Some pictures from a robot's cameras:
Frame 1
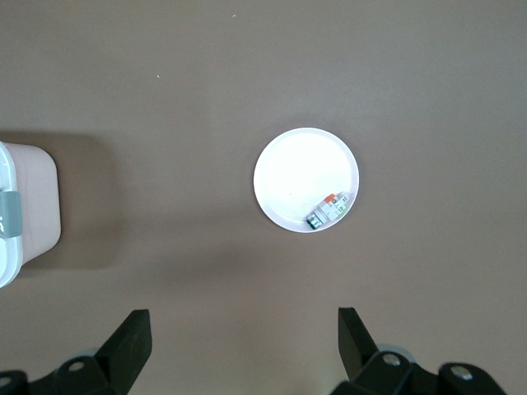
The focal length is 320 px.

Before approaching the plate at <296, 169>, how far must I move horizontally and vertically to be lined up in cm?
right by 7.1 cm, up by 6.4 cm
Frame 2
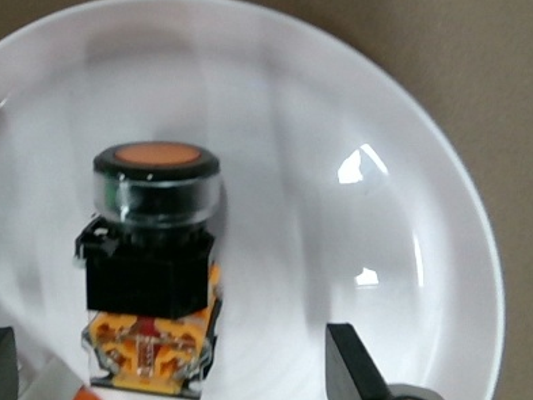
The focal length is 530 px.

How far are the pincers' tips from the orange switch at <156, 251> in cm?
about 4.1 cm
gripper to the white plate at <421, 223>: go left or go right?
right
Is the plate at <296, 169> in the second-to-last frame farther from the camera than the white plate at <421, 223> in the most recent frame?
yes
